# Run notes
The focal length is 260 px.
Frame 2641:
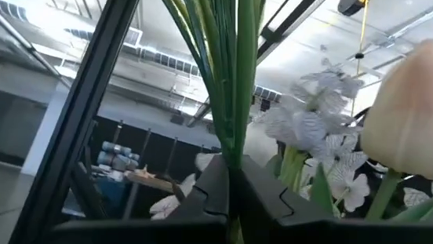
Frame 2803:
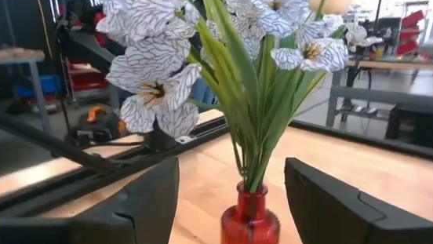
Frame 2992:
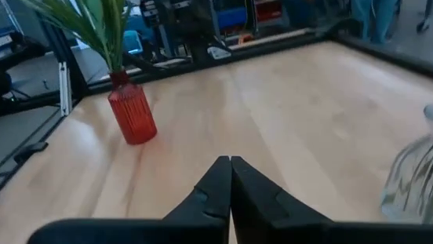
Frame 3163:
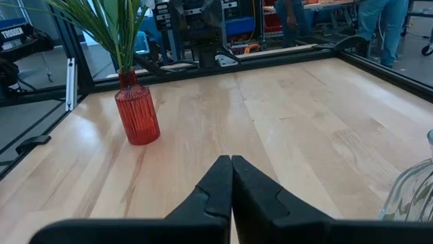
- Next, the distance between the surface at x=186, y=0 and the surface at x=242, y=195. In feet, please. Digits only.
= 1.7
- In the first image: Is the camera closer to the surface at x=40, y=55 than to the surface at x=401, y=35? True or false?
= false
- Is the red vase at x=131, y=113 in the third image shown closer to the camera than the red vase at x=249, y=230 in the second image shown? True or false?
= false
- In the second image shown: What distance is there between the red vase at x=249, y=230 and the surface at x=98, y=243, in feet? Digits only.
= 0.7
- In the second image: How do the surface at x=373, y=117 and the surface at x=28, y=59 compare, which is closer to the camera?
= surface at x=28, y=59
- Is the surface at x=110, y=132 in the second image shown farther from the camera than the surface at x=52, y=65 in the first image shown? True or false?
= false
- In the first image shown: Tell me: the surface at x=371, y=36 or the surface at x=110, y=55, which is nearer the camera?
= surface at x=110, y=55
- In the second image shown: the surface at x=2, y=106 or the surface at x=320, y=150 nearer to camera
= surface at x=320, y=150
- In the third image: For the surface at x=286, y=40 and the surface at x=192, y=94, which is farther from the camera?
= surface at x=286, y=40
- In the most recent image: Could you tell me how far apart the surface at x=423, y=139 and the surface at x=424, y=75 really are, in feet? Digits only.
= 8.7
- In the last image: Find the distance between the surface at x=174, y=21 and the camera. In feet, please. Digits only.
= 1.7
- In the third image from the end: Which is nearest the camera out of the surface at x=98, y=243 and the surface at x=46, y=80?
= surface at x=98, y=243
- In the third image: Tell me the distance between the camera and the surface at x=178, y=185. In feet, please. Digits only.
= 1.1
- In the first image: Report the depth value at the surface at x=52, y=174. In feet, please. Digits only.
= 1.0
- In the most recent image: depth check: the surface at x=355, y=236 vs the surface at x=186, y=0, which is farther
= surface at x=186, y=0
